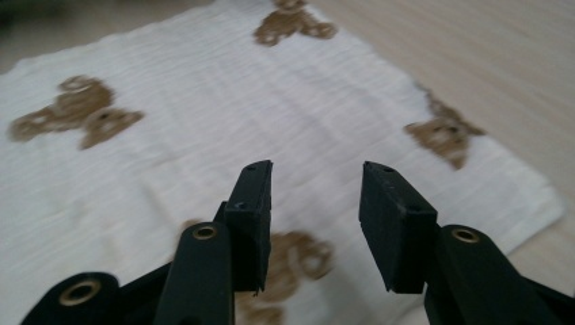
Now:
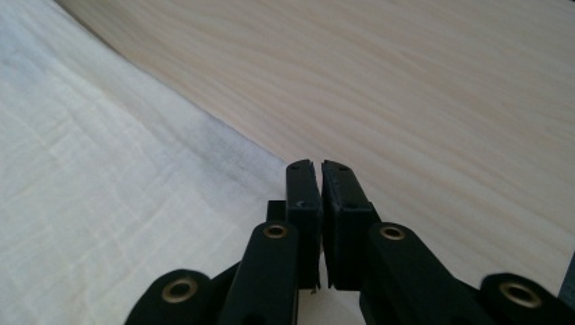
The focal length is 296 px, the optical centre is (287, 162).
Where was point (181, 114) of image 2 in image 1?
[311, 137]
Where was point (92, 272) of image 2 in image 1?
hidden
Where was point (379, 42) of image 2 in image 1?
[509, 80]
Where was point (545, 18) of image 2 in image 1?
out of view
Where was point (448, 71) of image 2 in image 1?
out of view
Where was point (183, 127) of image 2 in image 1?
[315, 151]
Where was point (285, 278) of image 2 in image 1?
on the gripper
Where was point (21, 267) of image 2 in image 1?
hidden
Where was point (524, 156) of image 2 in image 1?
out of view
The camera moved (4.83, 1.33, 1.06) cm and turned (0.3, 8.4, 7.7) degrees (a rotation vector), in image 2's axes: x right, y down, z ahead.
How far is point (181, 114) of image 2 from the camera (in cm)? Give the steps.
Same point in image 1: (311, 137)
Lens distortion: small
Without the rotation = (311, 137) rotated by (-0.3, -8.4, -7.7) degrees = (264, 138)
Parallax in x = 264 - 181 = 83 px
Pixels from centre = 264 - 287 = -23 px
Depth = (focal length * move right - pixels from centre * move ahead) / parallax = (296 * 4.83 - (-23) * 1.06) / 83 = (1429.68 - (-24.38)) / 83 = 1454.06 / 83 = 17.5 cm
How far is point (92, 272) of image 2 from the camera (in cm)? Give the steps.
Same point in image 1: hidden, so can't triangulate
Estimated depth ≈ 12.3 cm
